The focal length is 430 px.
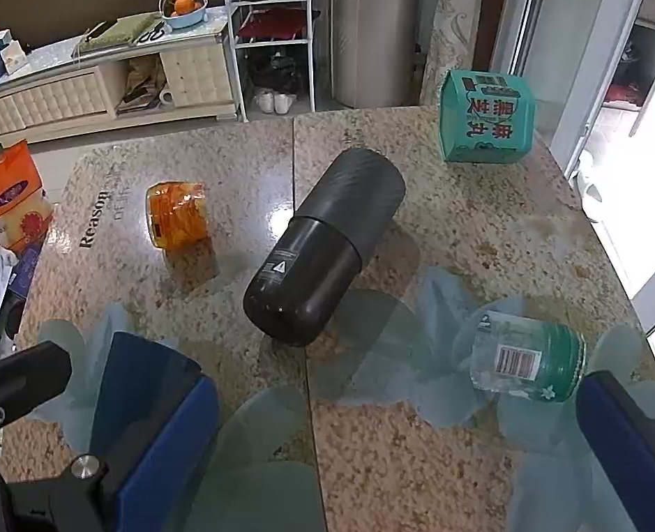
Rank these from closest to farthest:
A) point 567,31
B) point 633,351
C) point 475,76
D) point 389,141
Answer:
point 633,351 < point 475,76 < point 389,141 < point 567,31

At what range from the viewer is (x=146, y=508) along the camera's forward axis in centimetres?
7.8

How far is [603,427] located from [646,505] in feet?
0.088

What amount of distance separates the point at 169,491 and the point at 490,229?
404 mm

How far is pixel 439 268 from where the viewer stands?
39.8 centimetres

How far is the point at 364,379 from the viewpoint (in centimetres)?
34.2

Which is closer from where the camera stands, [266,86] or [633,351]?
[633,351]

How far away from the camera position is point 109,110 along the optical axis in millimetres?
1699

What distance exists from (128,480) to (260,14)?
6.365 feet

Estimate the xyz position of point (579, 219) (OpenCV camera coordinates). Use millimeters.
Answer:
(283, -52, 423)

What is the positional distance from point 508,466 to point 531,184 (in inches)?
12.78

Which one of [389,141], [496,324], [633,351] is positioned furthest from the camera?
[389,141]

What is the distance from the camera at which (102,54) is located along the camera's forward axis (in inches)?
57.69

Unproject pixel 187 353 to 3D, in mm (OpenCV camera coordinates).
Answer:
(-127, 77, 364)

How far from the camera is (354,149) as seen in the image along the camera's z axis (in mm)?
388

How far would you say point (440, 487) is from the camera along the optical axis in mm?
285

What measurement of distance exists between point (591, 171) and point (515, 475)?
1.658 metres

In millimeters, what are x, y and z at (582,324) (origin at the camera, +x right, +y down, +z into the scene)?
(237, 58, 350)

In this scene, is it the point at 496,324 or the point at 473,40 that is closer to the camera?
the point at 496,324

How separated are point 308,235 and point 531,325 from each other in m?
0.185

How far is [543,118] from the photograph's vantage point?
1559 millimetres

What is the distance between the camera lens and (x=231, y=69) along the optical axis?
156.9 cm

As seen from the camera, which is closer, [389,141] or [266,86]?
[389,141]
